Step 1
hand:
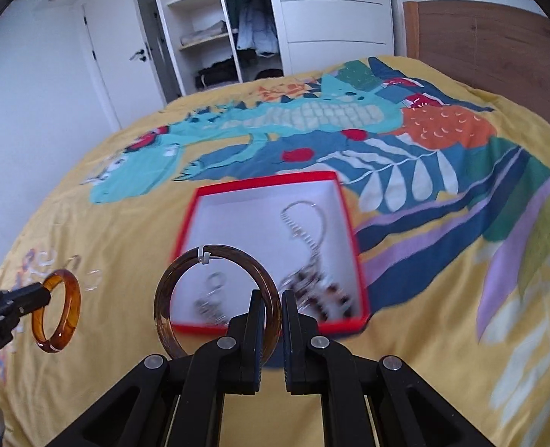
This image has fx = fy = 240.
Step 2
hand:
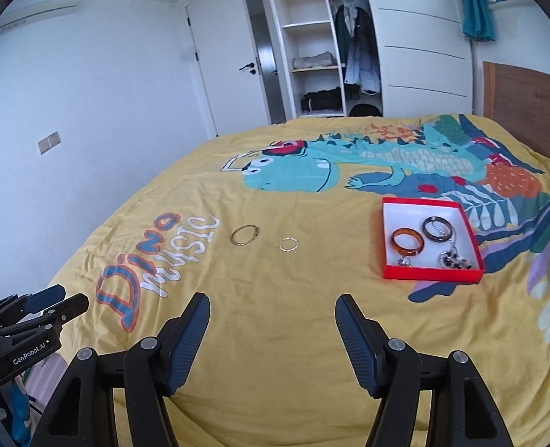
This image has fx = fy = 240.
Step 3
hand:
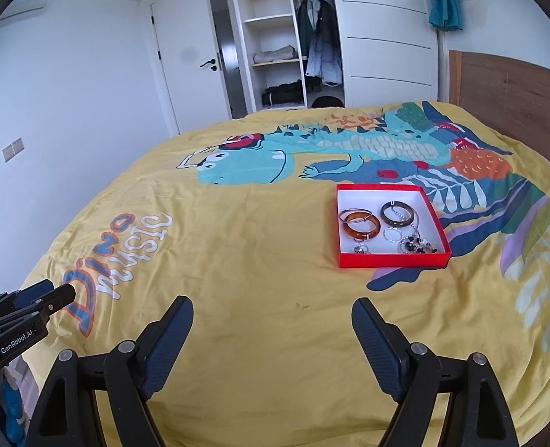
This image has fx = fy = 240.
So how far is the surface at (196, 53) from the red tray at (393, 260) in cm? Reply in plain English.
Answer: Straight line: 220.9 centimetres.
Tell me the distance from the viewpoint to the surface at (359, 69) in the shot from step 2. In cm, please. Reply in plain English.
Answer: I'd estimate 131.9 centimetres.
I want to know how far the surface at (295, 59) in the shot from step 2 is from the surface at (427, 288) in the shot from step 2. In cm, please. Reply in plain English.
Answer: Estimated: 193.4 centimetres.
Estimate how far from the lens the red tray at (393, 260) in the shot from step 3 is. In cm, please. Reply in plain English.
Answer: Looks like 34.8 centimetres.
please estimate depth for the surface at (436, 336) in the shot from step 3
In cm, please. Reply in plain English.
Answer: Roughly 24.5 centimetres from the viewpoint.
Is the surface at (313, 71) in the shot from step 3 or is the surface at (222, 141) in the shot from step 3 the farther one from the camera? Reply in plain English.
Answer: The surface at (313, 71) in the shot from step 3 is further away.
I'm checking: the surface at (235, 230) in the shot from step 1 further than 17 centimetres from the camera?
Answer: Yes.
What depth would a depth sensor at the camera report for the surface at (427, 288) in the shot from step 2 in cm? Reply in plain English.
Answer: The camera is 33.4 centimetres from the surface at (427, 288) in the shot from step 2.
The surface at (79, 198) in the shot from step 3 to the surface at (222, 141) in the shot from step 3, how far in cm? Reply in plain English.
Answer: Somewhere around 123.5 centimetres.
